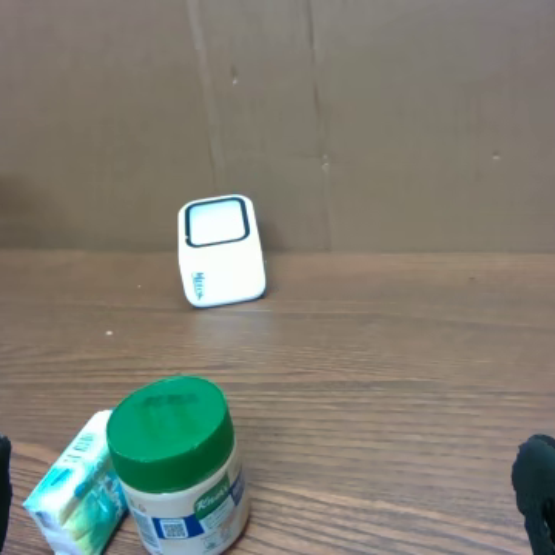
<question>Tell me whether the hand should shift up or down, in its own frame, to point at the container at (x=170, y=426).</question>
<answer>For pointing at the container at (x=170, y=426), the required vertical shift in the end effector's frame is down.</answer>
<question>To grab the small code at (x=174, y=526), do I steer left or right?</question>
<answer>The small code at (x=174, y=526) is positioned to the gripper's left.</answer>
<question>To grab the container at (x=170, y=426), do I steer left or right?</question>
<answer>The container at (x=170, y=426) is positioned to the gripper's left.</answer>
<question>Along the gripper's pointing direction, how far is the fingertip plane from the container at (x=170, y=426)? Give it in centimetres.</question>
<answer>Depth-wise, along the approach, the container at (x=170, y=426) lies in front of the fingers by 13.2cm.</answer>
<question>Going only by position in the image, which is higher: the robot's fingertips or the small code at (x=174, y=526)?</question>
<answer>In the image, the robot's fingertips appear higher than the small code at (x=174, y=526).</answer>
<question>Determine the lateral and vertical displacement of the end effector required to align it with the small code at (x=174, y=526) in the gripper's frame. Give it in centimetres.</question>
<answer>To center the small code at (x=174, y=526) on the tool axis, the gripper moves 5.4cm to the left and 15.4cm down.</answer>
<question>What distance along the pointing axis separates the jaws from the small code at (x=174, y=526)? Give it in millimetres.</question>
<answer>The along-axis distance from the fingertips to the small code at (x=174, y=526) works out to 108mm.</answer>
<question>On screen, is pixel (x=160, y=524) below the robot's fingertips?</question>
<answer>Yes.</answer>
